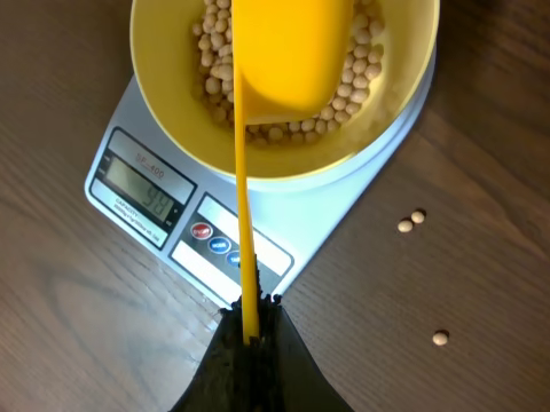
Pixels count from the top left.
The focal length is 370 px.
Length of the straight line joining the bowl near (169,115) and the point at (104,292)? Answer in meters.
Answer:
0.178 m
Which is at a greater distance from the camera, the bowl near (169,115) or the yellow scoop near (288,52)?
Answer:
The bowl
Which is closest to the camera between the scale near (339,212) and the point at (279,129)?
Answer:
The point at (279,129)
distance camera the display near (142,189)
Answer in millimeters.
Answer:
235 mm
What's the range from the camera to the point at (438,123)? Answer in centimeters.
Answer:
21.1 cm
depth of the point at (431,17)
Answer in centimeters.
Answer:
12.8 cm
